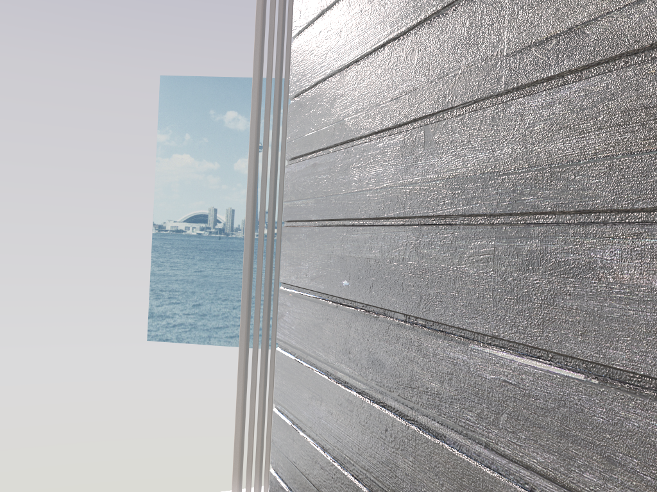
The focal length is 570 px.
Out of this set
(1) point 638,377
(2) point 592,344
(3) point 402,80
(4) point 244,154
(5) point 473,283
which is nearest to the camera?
(1) point 638,377

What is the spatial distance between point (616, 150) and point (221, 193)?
31.3 metres

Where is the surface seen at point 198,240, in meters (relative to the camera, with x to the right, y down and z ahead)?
(-7.12, -0.30, 31.18)

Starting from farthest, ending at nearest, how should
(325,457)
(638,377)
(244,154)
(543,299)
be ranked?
(244,154) → (325,457) → (543,299) → (638,377)

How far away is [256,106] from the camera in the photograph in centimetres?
162

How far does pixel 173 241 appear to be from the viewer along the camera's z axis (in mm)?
31327

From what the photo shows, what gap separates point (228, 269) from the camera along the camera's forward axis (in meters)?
31.0

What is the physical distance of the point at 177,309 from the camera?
31319 millimetres

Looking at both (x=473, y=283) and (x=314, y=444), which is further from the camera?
(x=314, y=444)

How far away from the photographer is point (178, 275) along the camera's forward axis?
3130cm

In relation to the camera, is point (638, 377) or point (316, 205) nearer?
point (638, 377)

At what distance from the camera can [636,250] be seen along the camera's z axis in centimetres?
44

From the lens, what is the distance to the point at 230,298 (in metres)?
31.0

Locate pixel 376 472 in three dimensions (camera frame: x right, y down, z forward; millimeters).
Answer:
(67, 312, 782)

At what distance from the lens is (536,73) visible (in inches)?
21.4

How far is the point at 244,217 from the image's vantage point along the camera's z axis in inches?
1218

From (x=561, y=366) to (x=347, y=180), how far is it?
0.49 meters

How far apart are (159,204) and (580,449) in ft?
107

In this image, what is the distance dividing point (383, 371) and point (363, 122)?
0.37 meters

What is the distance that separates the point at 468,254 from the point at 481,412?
17 centimetres

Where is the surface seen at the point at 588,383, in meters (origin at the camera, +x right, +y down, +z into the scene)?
(0.22, 0.11, 0.47)

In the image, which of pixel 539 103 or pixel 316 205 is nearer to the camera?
pixel 539 103

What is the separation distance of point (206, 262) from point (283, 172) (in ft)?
99.2
